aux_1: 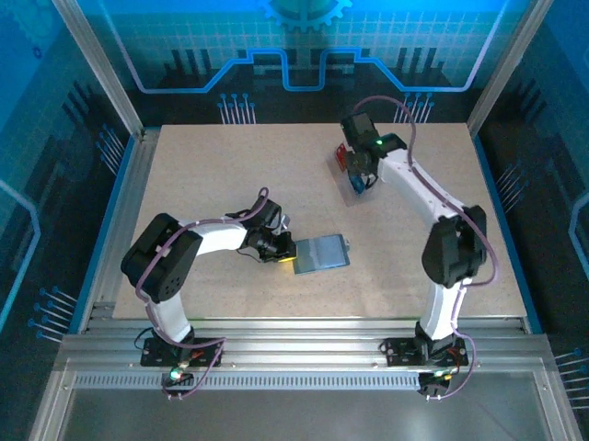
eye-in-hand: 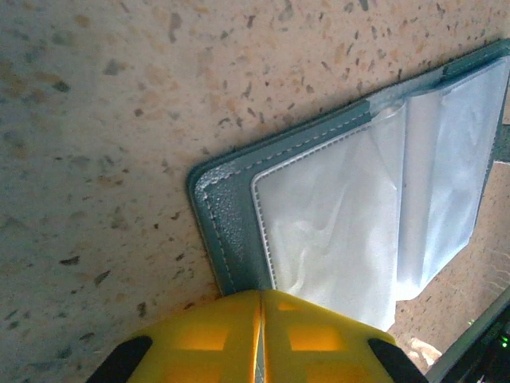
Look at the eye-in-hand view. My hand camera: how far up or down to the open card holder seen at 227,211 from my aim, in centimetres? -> Up by 3.4 cm.
